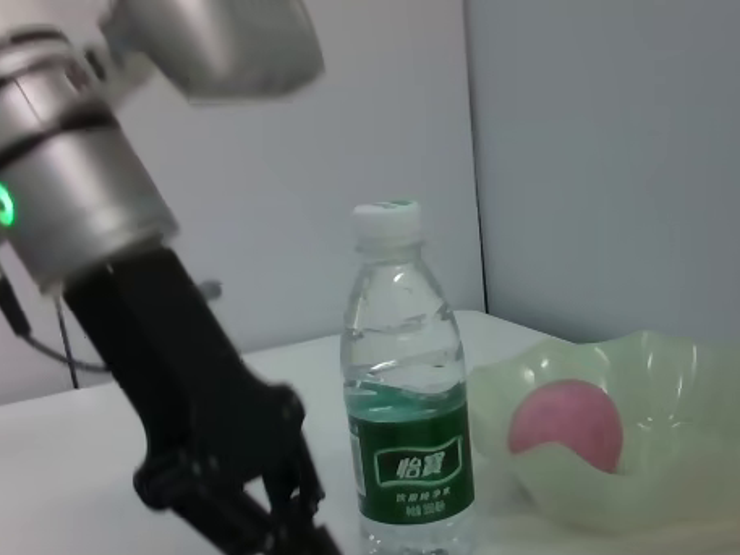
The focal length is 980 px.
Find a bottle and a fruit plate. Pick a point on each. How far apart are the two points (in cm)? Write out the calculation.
Bottle: at (404, 363), depth: about 45.4 cm
Fruit plate: at (695, 403), depth: about 62.7 cm
Difference across the image: about 17.8 cm
Depth difference = 62.7 - 45.4 = 17.3 cm
Distance = sqrt(difference across the image^2 + depth difference^2) = sqrt(17.8^2 + 17.3^2) = 24.8 cm
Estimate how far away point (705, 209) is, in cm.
69.8
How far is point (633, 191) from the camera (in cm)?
76.5
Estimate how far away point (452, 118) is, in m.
0.959
